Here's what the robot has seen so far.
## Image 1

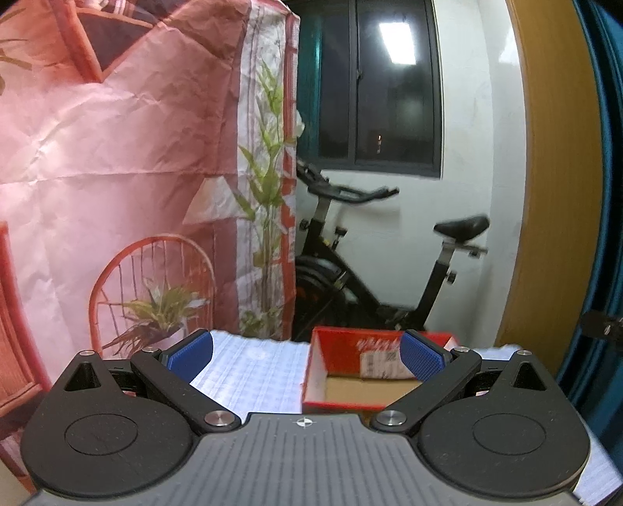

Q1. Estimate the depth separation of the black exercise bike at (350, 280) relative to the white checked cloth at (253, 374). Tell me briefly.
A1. 69.3 cm more distance.

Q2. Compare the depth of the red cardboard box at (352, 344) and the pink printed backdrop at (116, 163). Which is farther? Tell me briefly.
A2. It's the red cardboard box.

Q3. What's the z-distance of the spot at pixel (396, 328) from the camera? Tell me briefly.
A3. Somewhere near 107.6 cm.

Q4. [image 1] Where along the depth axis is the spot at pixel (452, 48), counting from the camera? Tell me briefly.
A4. I'd estimate 107.5 cm.

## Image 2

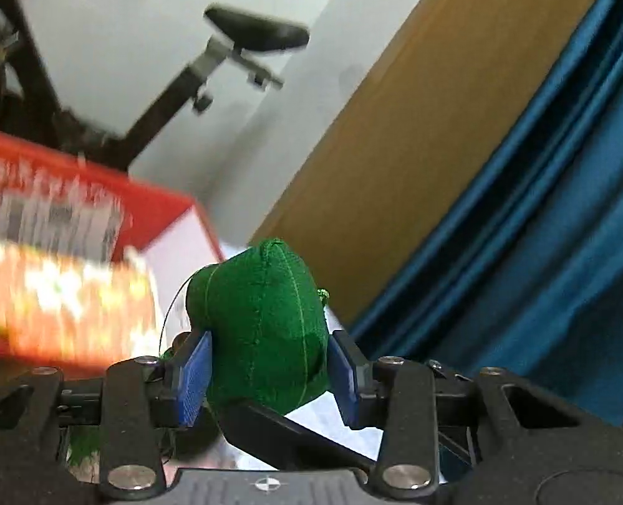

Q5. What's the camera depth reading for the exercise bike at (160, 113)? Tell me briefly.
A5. 101.5 cm, roughly.

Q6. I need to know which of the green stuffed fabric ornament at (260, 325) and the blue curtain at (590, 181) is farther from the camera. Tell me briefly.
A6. The farther one is the blue curtain.

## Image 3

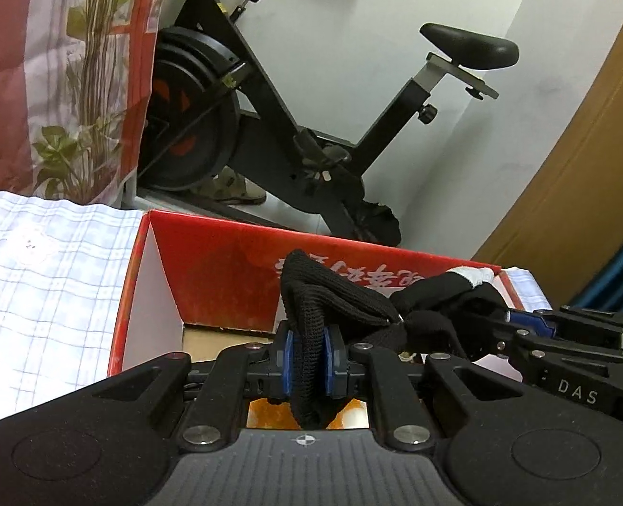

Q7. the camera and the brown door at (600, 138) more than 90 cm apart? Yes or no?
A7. no

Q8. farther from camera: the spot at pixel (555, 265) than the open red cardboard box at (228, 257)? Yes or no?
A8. yes

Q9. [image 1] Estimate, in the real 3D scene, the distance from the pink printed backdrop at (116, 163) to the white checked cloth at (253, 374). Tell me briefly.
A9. Somewhere around 54.7 cm.

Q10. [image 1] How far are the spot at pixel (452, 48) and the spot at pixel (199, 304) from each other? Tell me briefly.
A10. The distance is about 168.7 cm.

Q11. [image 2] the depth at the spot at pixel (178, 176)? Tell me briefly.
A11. I'd say 142.1 cm.

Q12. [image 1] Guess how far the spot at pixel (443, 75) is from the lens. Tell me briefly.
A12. Its depth is about 115.1 cm.

